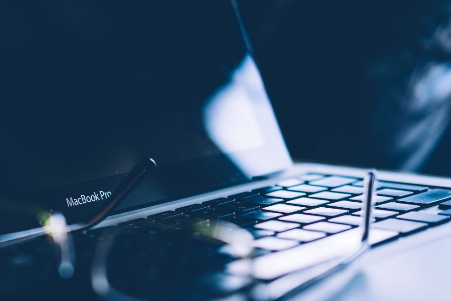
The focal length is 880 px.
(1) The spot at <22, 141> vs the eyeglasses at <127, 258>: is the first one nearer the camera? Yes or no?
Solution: no
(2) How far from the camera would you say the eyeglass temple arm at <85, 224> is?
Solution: The depth is 42.6 cm.
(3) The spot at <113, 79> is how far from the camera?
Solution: Roughly 50.0 cm.
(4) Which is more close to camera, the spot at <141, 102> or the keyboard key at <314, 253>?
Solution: The keyboard key at <314, 253> is nearer the lens.
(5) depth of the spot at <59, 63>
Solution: 48.0 cm or so.
